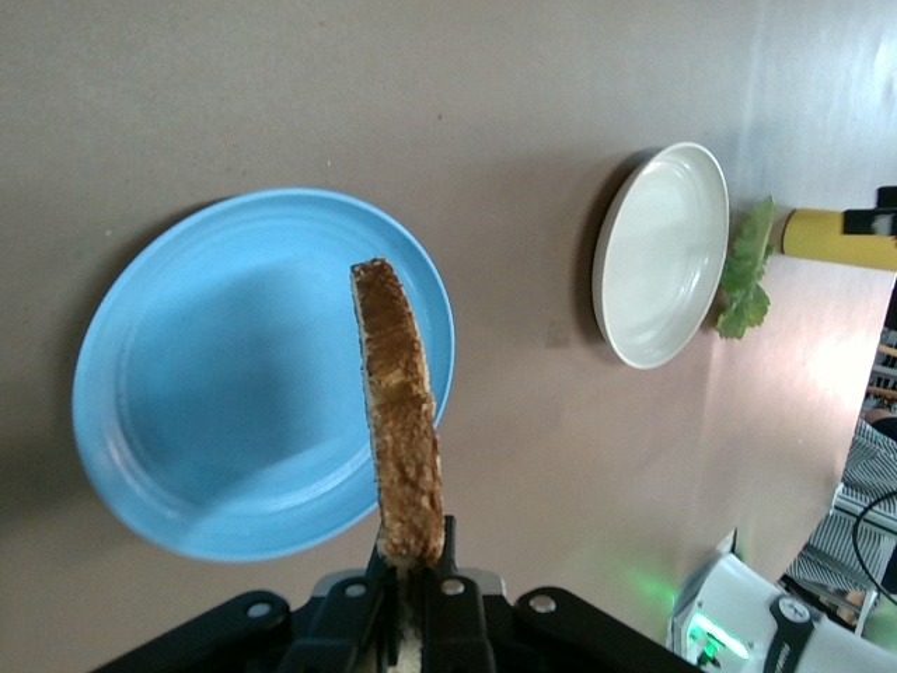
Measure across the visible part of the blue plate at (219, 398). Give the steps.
Real size: about 19.4 cm
Edge pixels: (142, 534), (378, 210)
Size in the image = sqrt((378 - 142)^2 + (534 - 210)^2) = 401 px
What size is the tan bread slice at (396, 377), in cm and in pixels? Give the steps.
Real size: about 7.6 cm
Edge pixels: (384, 259), (415, 564)
Size in the image = sqrt((415 - 384)^2 + (564 - 259)^2) = 307 px
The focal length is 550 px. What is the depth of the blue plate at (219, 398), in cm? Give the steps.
Depth = focal length * real size / size in the image = 550 * 19.4 / 401 = 26.6 cm
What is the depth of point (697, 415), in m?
0.66
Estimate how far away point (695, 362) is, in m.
0.62
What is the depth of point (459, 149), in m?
0.34
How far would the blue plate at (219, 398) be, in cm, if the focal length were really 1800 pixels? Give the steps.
Depth = focal length * real size / size in the image = 1800 * 19.4 / 401 = 87.1 cm
